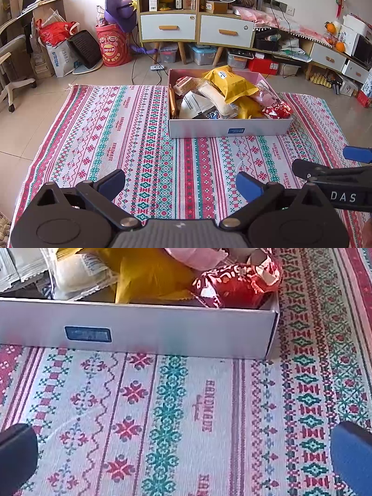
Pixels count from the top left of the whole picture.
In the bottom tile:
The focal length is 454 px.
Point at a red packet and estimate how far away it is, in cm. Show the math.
Location: (235, 282)
Endpoints: (198, 301), (280, 273)
Size in the image = sqrt((280 - 198)^2 + (301 - 273)^2) = 87 px
Physical size: about 6.0 cm
Distance from the camera = focal length * physical size / size in the image = 454 * 6.0 / 87 = 31.3 cm
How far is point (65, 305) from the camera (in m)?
0.289
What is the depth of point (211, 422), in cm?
28.1
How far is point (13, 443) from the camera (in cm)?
10.8
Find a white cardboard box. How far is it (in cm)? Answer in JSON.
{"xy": [4, 327], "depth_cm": 30.9}
